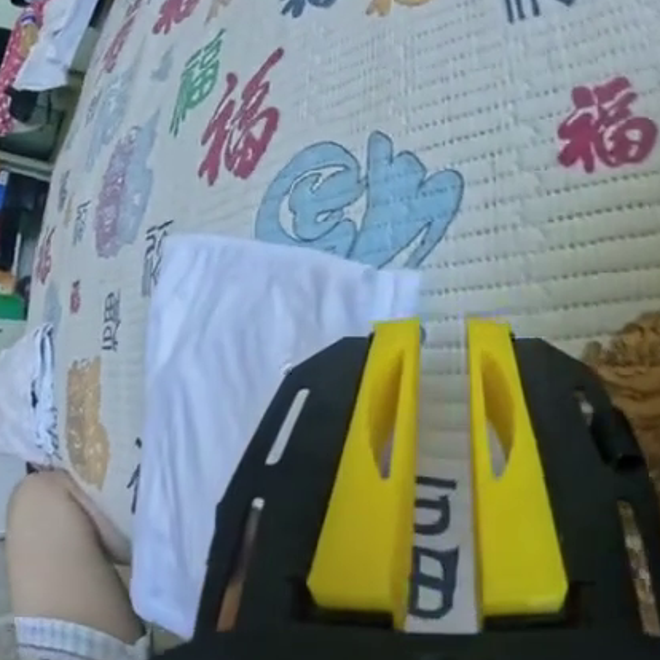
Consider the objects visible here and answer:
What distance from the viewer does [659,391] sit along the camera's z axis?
0.536 ft

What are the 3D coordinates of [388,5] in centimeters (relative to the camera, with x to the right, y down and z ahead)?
(3.2, -25.2, 29.6)

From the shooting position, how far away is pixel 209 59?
0.48 m

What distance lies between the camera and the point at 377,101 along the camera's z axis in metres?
0.29

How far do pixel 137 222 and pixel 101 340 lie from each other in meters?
0.17

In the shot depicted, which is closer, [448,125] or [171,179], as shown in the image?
[448,125]

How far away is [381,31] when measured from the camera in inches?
11.72

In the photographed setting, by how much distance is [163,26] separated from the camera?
0.63 meters

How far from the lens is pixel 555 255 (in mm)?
203

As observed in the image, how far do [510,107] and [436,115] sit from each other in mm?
51

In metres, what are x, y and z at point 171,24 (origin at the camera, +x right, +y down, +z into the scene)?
(-0.275, -0.467, 0.607)

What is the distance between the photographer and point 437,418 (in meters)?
0.24

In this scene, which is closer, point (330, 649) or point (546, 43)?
point (330, 649)

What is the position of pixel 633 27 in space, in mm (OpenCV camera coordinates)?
(155, -170, 173)

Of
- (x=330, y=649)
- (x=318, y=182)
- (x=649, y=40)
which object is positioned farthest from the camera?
(x=318, y=182)

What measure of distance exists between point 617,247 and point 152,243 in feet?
1.58

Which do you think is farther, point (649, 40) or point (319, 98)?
point (319, 98)

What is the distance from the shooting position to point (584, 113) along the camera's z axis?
0.19 metres

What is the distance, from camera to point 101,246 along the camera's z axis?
642 millimetres

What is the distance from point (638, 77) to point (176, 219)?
44.3 centimetres

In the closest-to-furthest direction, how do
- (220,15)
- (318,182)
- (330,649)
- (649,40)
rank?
(330,649), (649,40), (318,182), (220,15)

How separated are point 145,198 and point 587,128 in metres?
0.51

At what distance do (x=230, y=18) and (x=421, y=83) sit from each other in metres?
0.34
